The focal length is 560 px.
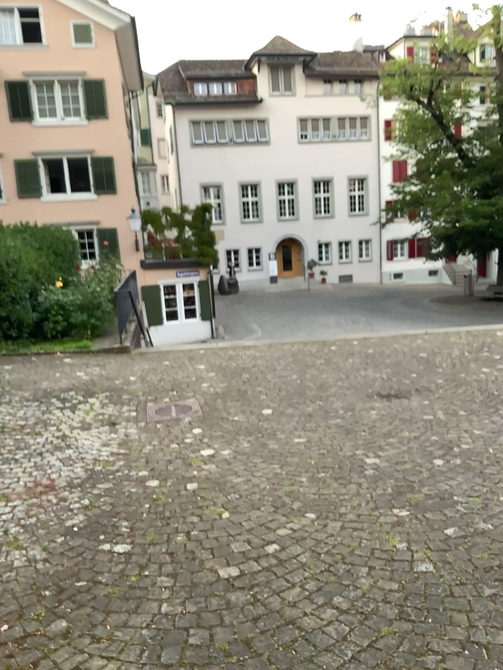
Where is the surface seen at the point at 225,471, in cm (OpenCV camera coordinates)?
(-20, 104, 423)

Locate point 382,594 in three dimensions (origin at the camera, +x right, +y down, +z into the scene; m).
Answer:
(0.59, 1.19, 2.56)

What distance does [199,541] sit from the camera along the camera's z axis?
3158 millimetres

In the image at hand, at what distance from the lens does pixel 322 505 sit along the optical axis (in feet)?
11.6

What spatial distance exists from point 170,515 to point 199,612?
1.04 m

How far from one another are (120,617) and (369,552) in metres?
1.27

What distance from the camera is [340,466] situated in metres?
4.18

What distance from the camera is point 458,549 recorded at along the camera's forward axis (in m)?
2.90

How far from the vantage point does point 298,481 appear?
3926 millimetres

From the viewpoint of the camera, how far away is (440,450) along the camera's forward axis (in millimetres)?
4348

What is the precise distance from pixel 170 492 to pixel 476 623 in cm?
218

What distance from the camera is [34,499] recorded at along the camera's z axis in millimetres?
3826

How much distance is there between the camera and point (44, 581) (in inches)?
111

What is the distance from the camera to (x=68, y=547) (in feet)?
10.4

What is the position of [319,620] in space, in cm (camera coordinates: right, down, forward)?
(29, 124, 242)
